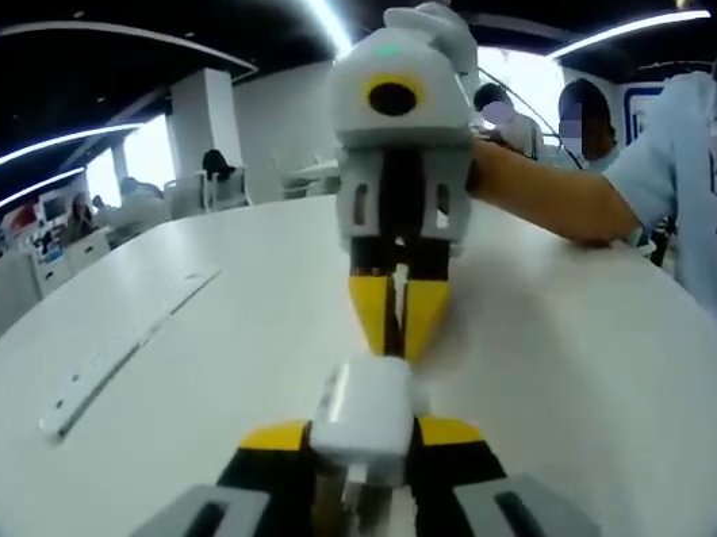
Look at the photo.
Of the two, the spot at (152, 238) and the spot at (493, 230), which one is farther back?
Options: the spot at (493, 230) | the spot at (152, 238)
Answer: the spot at (152, 238)
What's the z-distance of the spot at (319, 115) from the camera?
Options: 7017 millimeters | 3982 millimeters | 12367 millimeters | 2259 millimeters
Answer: 3982 millimeters
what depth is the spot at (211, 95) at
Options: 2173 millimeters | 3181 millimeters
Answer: 3181 millimeters
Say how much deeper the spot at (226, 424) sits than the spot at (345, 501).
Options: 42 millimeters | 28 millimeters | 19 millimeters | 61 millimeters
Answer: 42 millimeters
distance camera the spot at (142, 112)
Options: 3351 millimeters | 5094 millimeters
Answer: 3351 millimeters
